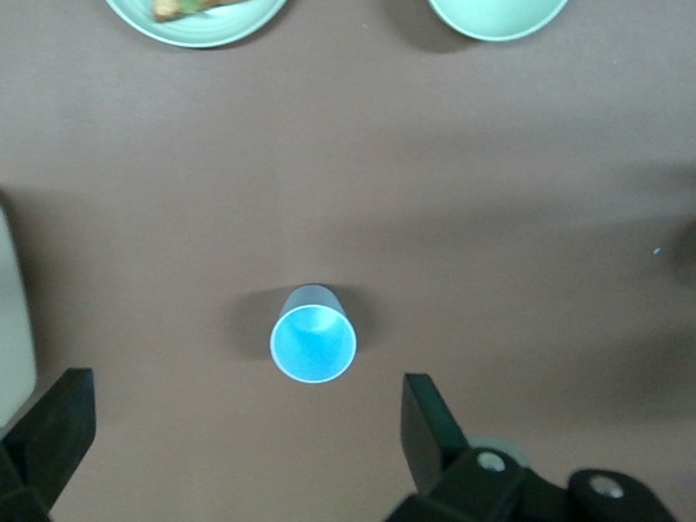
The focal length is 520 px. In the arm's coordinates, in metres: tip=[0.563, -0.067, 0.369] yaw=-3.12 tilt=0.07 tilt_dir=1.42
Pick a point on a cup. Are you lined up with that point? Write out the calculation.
Cup: pixel (313, 341)
Spot straight below the gripper: (276, 209)
Gap right in the image ≈ 0.036 m
Gap up in the image ≈ -0.137 m
Image right, in the arm's axes = (cos(yaw), sin(yaw)) = (cos(-3.12), sin(-3.12)) = (-1.000, -0.022)
Image up, in the arm's axes = (-sin(yaw), cos(yaw)) = (0.022, -1.000)
Move = gap right · image right + gap up · image up = 0.036 · (-1.000, -0.022) + (-0.137) · (0.022, -1.000) = (-0.039, 0.136) m
Target = tip + move = (0.563, -0.067) + (-0.039, 0.136) = (0.524, 0.069) m
Distance to move = √((-0.039)² + 0.136²) = 0.141 m
Lined up (within 0.02 m)? 0.141 ≥ 0.02, so no
